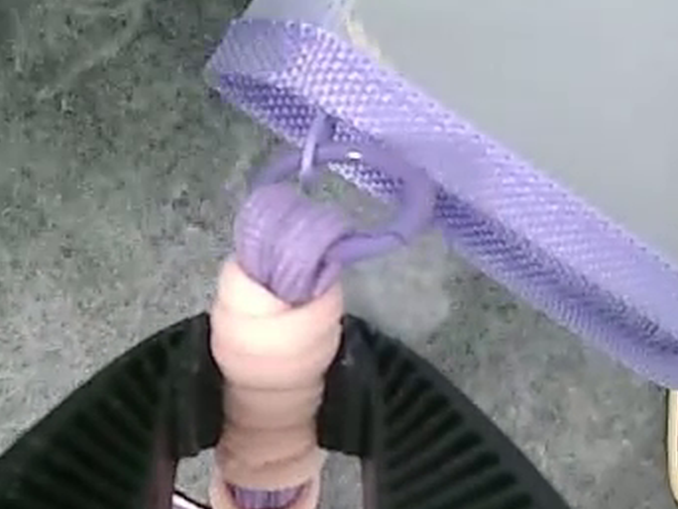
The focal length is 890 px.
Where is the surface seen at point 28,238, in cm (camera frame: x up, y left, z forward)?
(0.4, 7.9, 22.9)

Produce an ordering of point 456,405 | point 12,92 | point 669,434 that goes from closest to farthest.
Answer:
1. point 456,405
2. point 12,92
3. point 669,434

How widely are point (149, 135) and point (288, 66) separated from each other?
0.319 feet

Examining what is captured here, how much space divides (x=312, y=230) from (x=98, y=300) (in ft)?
0.440

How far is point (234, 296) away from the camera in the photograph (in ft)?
0.386

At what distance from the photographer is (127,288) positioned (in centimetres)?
23.4

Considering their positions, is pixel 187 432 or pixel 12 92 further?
pixel 12 92

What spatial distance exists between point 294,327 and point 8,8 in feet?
0.474

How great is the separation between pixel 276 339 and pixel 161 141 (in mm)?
125

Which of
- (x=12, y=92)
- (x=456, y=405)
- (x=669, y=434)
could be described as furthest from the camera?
(x=669, y=434)

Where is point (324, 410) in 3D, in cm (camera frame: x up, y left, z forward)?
(-2.1, 0.2, 12.4)

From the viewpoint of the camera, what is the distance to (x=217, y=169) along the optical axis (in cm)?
23.1

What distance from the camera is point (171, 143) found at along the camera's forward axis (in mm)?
229

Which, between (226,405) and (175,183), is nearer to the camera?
(226,405)

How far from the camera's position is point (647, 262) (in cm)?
15.8

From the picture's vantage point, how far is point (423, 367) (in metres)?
0.120

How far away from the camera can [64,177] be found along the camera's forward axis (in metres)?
0.227

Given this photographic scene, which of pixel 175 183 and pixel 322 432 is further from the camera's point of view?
pixel 175 183

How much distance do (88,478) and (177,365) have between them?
0.024 m

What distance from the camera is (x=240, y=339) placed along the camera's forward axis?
0.383ft

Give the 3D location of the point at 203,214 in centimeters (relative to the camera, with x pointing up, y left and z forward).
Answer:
(1.0, 3.6, 23.3)

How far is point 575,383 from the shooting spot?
255 millimetres

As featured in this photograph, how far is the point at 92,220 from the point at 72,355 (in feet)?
0.118
